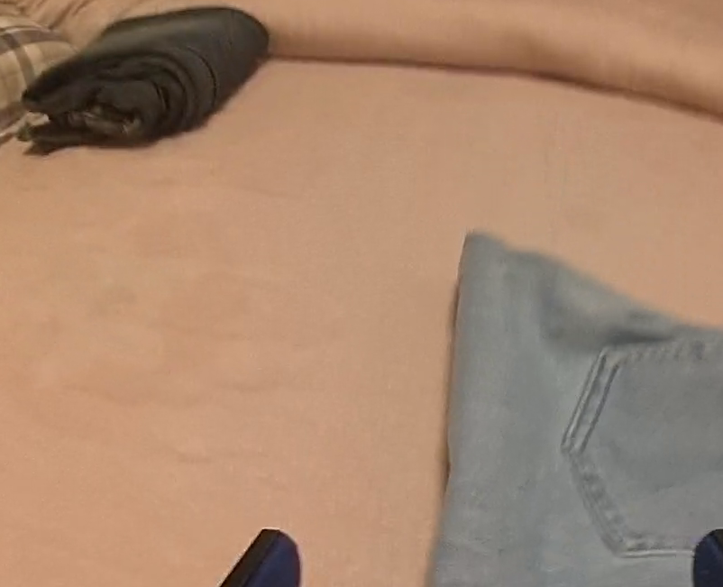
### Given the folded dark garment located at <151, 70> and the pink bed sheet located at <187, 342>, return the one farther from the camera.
the folded dark garment

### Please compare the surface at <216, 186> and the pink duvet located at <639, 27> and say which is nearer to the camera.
the surface at <216, 186>

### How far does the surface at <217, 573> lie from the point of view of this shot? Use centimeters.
approx. 18.7 cm

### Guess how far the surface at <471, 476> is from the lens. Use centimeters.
approx. 17.3 cm

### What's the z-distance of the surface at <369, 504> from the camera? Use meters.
approx. 0.208 m

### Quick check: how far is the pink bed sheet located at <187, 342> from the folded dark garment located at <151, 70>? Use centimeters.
approx. 30.0 cm

